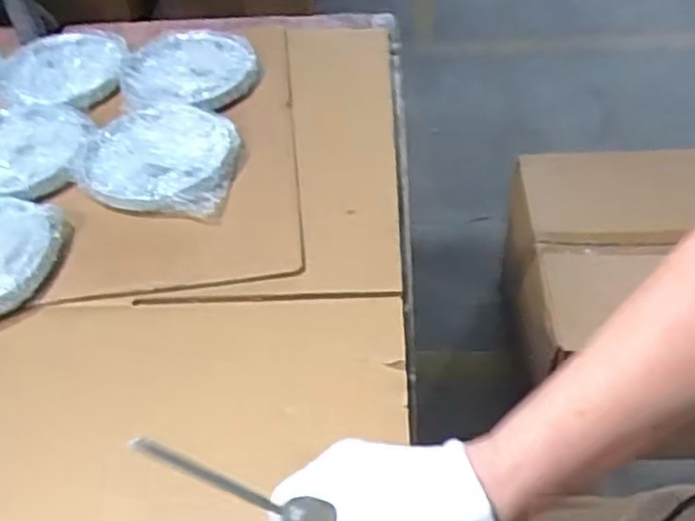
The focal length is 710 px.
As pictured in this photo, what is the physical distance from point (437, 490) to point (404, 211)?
353mm

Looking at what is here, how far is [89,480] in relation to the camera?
18.64 inches

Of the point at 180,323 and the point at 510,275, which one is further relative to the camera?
the point at 510,275

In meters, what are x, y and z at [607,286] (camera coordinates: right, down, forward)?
(0.408, 0.041, 1.120)

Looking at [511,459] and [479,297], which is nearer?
[511,459]

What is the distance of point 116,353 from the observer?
0.543m

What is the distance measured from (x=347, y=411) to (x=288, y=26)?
0.593m

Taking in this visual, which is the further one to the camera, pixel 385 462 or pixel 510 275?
pixel 510 275

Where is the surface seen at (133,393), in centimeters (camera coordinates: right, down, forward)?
(-15.6, 9.7, 52.0)

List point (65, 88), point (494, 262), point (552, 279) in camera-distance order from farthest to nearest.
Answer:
1. point (494, 262)
2. point (552, 279)
3. point (65, 88)

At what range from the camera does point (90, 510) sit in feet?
1.508

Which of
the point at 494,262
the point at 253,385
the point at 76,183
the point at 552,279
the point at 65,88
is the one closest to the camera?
the point at 253,385

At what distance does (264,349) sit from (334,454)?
188 mm

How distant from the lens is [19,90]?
31.08 inches

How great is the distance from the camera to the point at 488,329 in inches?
57.62

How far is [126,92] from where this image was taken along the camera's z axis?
787 mm

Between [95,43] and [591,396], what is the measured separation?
2.443 ft

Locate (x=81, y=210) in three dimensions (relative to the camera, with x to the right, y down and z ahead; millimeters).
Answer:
(-245, -46, 658)

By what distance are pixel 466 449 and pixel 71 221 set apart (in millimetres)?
457

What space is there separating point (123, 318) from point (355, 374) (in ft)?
0.634

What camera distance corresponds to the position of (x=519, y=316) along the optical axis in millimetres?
1376

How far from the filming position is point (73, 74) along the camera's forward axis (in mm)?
808

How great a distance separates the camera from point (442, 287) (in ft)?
5.028
